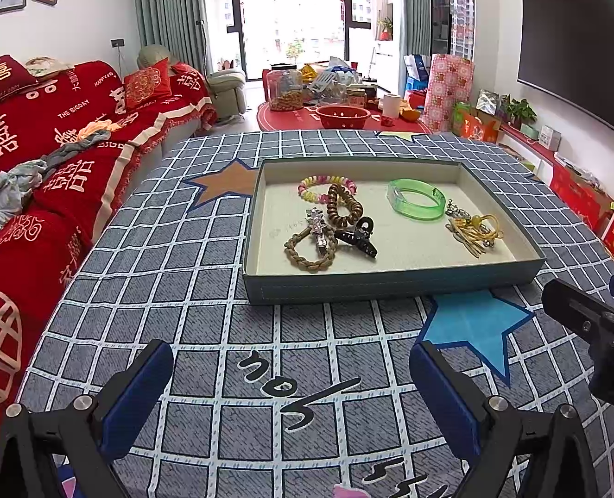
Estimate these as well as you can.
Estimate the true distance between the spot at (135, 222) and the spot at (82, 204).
65.6 cm.

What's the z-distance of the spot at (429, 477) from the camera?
11.9 cm.

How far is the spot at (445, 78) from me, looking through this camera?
204.8 cm.

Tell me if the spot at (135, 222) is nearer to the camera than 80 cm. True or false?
True.

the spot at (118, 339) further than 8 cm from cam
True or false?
True.

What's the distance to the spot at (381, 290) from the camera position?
22.0 cm.

